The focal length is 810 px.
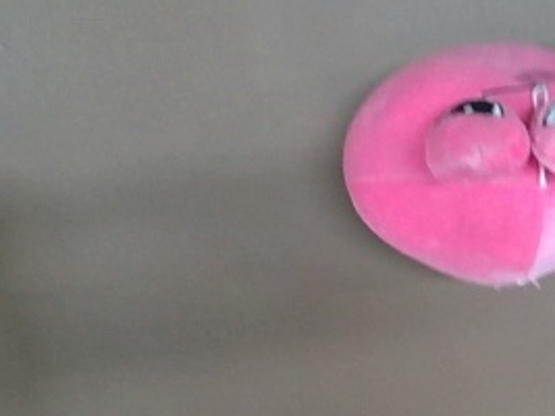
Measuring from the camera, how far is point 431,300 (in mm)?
599

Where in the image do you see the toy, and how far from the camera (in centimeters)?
[481, 179], 40.2 centimeters

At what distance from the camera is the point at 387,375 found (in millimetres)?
617

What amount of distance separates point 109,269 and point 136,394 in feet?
0.338

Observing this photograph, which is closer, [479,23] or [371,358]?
[479,23]

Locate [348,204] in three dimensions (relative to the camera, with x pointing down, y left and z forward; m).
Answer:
(-0.002, -0.053, 0.595)

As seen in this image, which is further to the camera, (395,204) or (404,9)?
(404,9)

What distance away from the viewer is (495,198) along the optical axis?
42.6 centimetres

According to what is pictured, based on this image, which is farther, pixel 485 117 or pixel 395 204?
pixel 395 204

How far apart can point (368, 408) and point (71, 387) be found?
0.769ft

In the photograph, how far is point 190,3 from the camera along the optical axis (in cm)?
58.6

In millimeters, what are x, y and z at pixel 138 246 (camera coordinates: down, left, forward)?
(29, 102, 631)

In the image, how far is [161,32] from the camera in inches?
23.38

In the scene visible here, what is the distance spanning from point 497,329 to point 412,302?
6.9cm

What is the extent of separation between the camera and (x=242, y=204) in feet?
1.999

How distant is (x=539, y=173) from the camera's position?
415 mm

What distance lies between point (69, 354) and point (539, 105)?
1.380ft

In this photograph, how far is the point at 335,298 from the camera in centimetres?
61.2
